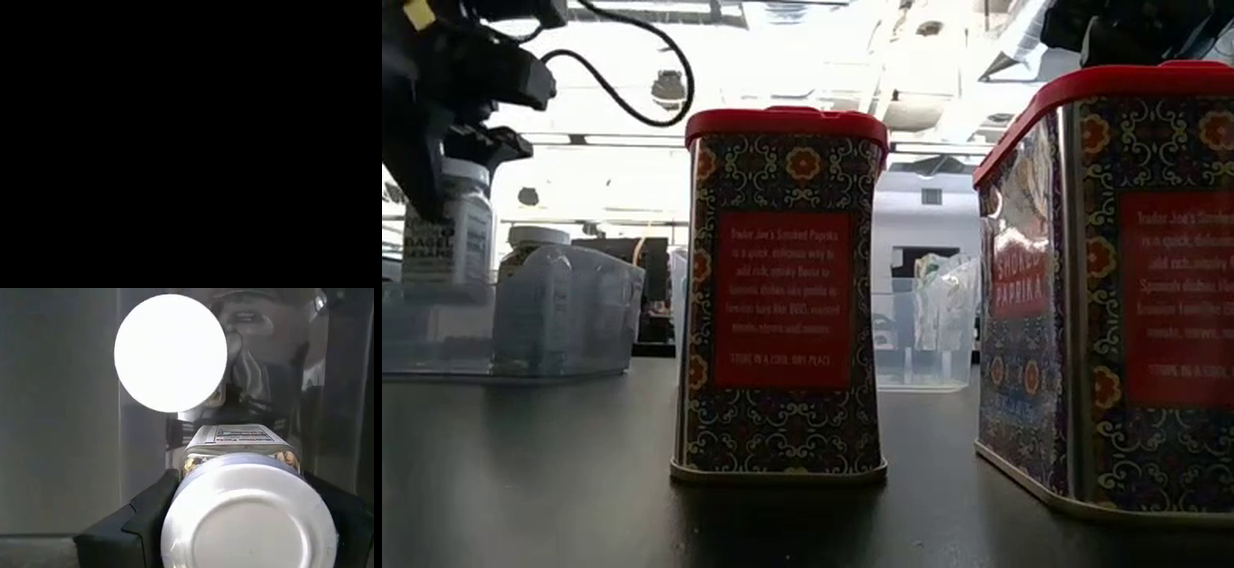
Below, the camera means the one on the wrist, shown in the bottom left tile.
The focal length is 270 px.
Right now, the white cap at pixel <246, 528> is 0.043 m from the gripper tips.
